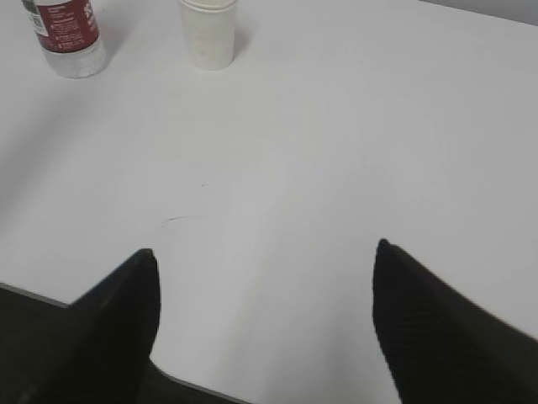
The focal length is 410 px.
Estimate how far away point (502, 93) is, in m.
0.541
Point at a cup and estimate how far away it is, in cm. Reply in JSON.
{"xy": [208, 20], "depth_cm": 45.8}
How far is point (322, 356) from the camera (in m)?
0.320
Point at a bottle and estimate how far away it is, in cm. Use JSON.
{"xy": [65, 29], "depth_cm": 43.8}
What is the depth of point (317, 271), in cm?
36.3
